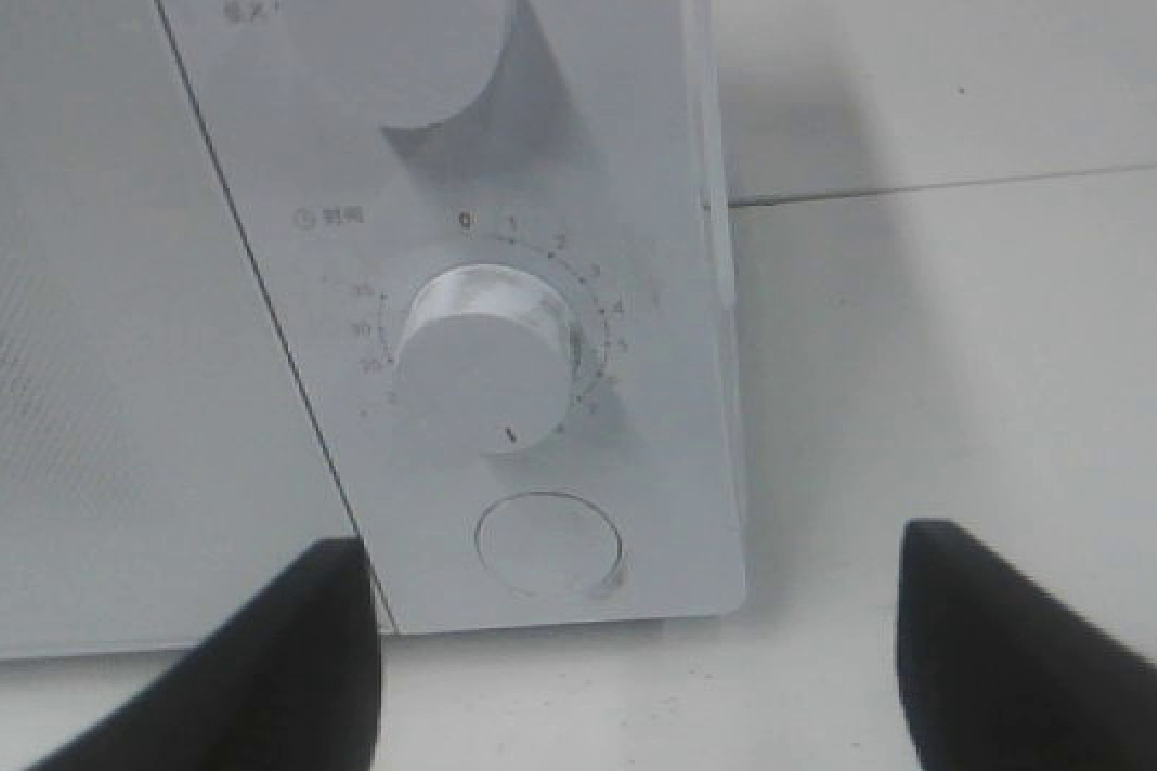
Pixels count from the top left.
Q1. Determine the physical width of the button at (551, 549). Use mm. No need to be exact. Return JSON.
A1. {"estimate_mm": 34}

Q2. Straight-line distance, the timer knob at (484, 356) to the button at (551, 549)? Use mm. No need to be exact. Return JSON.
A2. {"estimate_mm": 67}

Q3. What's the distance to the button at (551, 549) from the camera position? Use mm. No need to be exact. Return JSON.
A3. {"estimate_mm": 257}

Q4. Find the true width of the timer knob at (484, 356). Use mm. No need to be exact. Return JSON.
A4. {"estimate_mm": 34}

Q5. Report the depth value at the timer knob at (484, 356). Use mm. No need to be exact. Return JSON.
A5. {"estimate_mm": 210}

